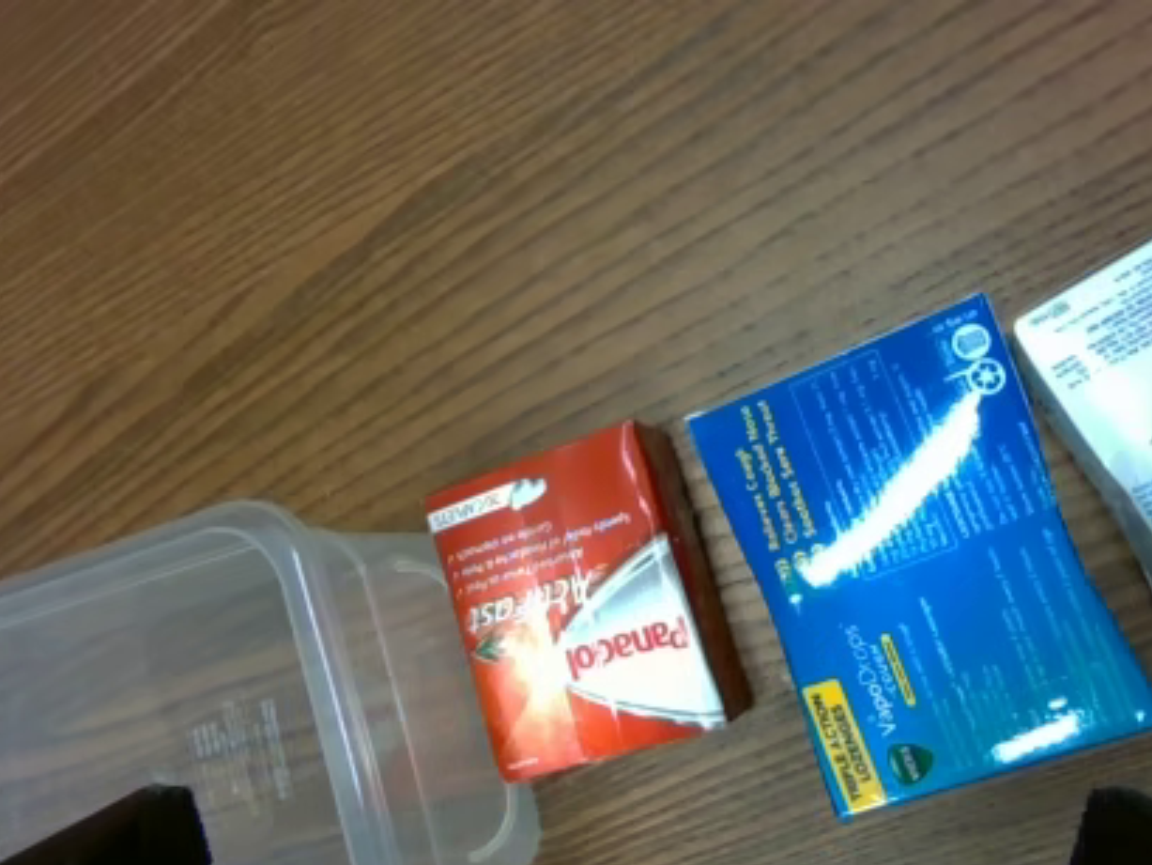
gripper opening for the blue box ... 7.2 cm
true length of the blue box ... 10.9 cm
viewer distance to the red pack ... 25.3 cm
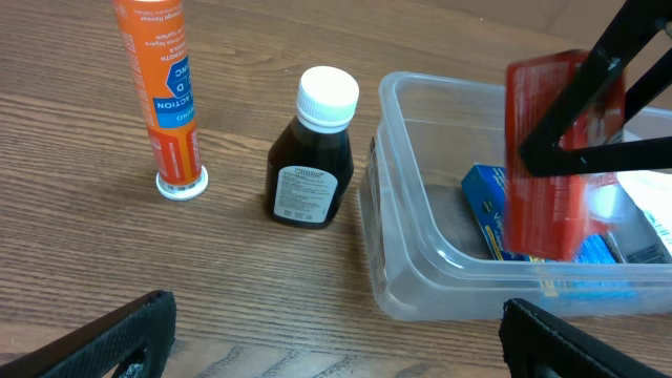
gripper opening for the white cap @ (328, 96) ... 2.8 cm
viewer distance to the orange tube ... 14.0 cm
